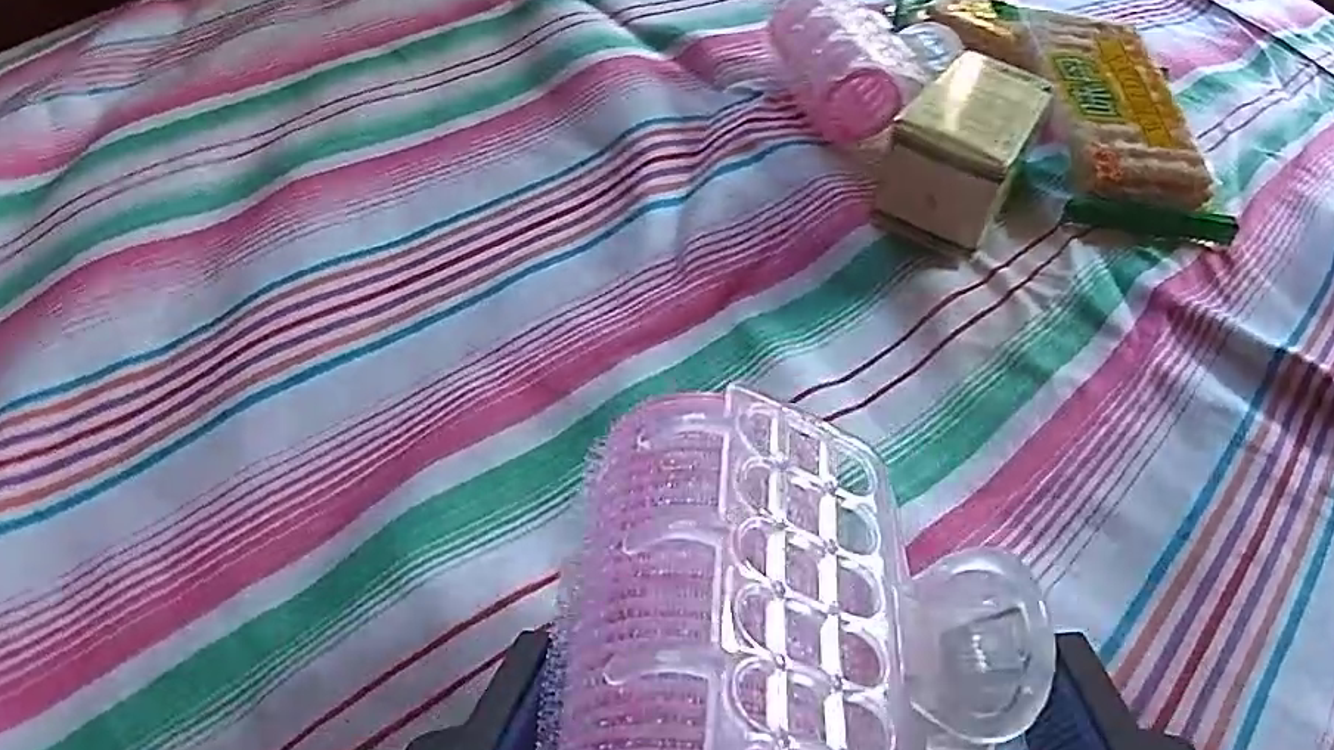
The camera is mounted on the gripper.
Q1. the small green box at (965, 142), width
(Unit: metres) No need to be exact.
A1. 0.03 metres

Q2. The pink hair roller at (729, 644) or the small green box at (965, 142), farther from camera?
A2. The small green box is deeper.

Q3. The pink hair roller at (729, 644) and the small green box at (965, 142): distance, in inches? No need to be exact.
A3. Roughly 6 inches in a straight line.

